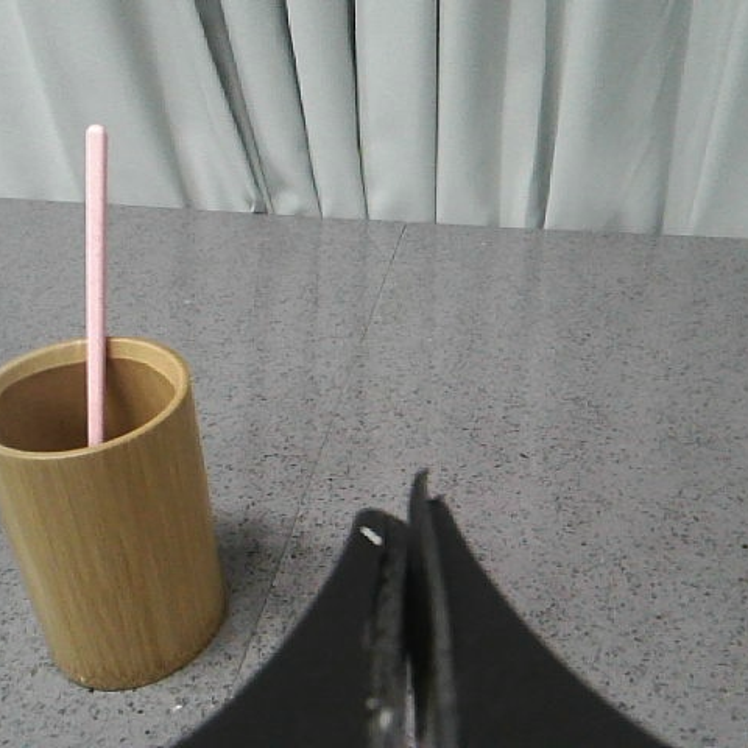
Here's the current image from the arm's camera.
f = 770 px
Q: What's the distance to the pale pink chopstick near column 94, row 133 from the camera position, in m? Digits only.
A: 0.311
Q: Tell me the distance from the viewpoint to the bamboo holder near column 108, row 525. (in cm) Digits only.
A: 28.6
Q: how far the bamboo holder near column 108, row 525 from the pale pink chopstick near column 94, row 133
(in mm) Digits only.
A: 155
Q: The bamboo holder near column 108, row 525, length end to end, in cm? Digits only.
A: 14.9
